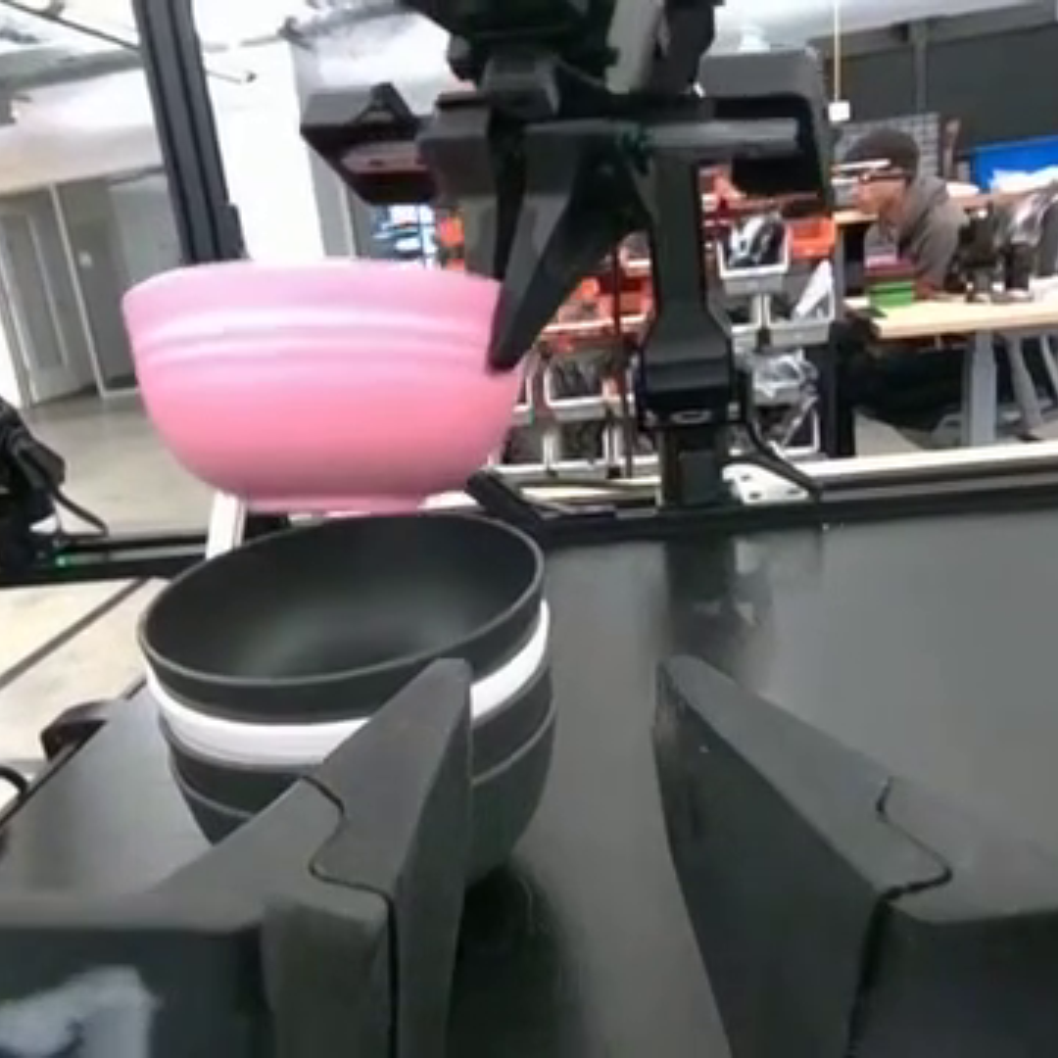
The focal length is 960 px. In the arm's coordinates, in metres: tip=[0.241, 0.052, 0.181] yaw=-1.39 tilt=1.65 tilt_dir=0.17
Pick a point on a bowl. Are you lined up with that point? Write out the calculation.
Bowl: at (318, 365)
Where the gripper would land if it went straight down: below the image
Gap right in the image ≈ -0.053 m
Gap up in the image ≈ 0.194 m
Image right, in the arm's axes = (cos(yaw), sin(yaw)) = (cos(-1.39), sin(-1.39)) = (0.180, -0.984)
Image up, in the arm's axes = (-sin(yaw), cos(yaw)) = (0.984, 0.180)
Move = gap right × image right + gap up × image up = -0.053 × (0.180, -0.984) + 0.194 × (0.984, 0.180) = (0.181, 0.087) m
New position = tip + move = (0.241, 0.052) + (0.181, 0.087) = (0.422, 0.139) m
Distance to move = √(0.181² + 0.087²) = 0.201 m
Lined up (within 0.02 m)? 0.201 ≥ 0.02, so no
